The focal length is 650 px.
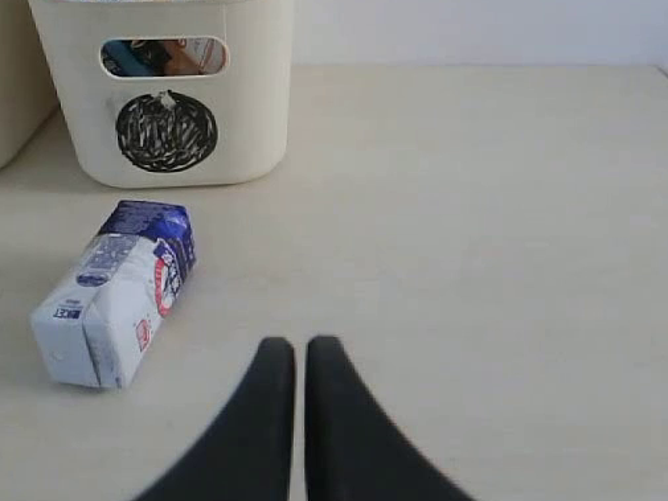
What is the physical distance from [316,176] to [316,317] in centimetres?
15.1

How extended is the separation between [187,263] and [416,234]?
0.508 ft

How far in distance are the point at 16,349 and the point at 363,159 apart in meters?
0.285

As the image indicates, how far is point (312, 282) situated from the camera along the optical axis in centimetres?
40.1

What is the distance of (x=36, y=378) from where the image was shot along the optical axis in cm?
33.8

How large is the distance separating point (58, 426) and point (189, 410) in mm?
62

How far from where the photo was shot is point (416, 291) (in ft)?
1.304

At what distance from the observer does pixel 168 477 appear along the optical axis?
0.242ft

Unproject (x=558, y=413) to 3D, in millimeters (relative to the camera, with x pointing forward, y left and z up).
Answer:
(333, -110, -79)

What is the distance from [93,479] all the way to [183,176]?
23.0 cm

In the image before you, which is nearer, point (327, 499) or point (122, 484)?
point (327, 499)

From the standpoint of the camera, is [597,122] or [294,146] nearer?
[294,146]

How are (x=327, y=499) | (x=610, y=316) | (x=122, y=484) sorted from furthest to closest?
(x=610, y=316) → (x=122, y=484) → (x=327, y=499)

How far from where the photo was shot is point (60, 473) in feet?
0.976

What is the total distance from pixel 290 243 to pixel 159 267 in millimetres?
105

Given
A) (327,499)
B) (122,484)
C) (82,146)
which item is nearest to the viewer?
(327,499)

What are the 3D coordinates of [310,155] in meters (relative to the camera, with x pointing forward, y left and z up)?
(0.519, 0.019, 0.077)

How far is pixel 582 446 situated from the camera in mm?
319

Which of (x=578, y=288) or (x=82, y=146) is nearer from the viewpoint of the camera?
(x=578, y=288)

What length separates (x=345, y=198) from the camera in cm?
47.3

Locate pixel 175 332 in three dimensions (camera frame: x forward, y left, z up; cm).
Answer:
(36.6, 8.9, -4.6)

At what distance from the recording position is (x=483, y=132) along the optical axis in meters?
0.555

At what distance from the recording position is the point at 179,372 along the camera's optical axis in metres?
0.344
